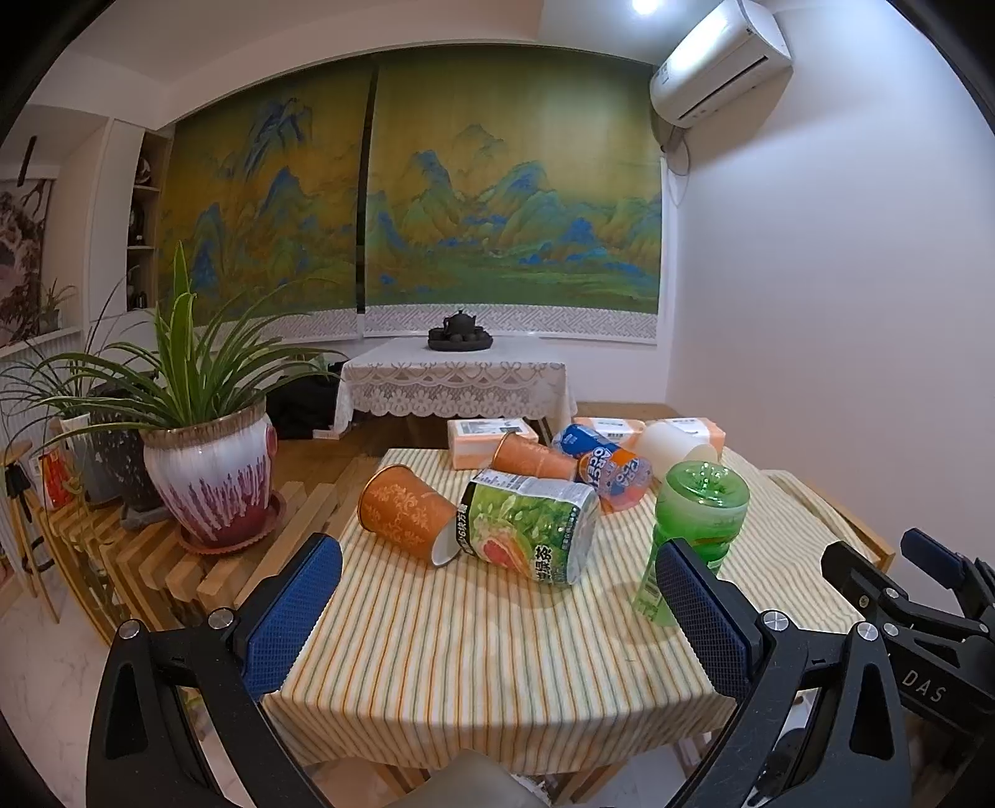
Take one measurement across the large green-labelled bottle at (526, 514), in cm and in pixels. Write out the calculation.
Real span: about 7.5 cm
Endpoints: (512, 570), (537, 478)
Apparent span = sqrt((537 - 512)^2 + (570 - 478)^2) = 95 px
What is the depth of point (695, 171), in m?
1.342
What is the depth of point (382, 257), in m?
1.674
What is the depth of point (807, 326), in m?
0.847
